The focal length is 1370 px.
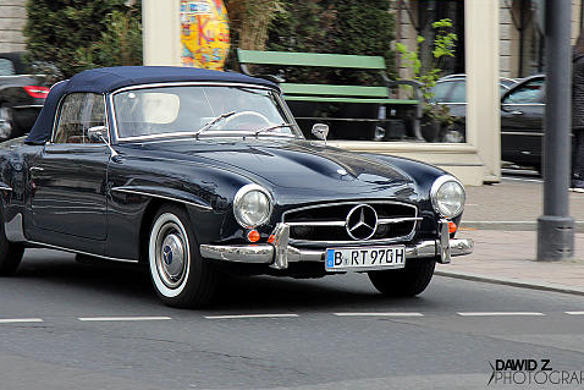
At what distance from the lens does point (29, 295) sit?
906 centimetres

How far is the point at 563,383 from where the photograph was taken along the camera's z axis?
6.26 meters

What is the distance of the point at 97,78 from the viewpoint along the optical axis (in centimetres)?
960

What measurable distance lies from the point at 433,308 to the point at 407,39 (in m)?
10.4

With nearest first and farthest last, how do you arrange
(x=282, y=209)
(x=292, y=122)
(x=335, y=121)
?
(x=282, y=209) < (x=292, y=122) < (x=335, y=121)

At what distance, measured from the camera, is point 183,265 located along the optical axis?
826 centimetres

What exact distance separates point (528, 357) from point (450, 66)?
1150 cm

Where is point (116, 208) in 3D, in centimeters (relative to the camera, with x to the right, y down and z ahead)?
(-112, 9, 876)

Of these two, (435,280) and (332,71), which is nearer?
(435,280)

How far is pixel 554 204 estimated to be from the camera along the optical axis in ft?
36.4

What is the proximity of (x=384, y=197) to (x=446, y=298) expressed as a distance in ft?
3.90

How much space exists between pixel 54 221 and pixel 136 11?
35.5 feet

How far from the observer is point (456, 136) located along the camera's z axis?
59.2 ft

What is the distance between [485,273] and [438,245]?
2.00m

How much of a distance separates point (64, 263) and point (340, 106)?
25.2ft

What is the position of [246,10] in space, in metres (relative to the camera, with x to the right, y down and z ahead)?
(-0.61, -2.44, 18.09)

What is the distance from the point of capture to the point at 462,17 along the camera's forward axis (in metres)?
18.1

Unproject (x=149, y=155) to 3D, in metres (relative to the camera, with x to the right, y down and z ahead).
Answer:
(-0.90, -0.25, 8.69)

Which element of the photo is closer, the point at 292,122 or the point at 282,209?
the point at 282,209

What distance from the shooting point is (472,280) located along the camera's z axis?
33.5 feet

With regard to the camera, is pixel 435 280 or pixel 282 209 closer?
pixel 282 209

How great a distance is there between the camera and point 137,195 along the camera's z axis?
28.1ft

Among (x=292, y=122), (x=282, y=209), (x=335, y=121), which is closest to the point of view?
(x=282, y=209)
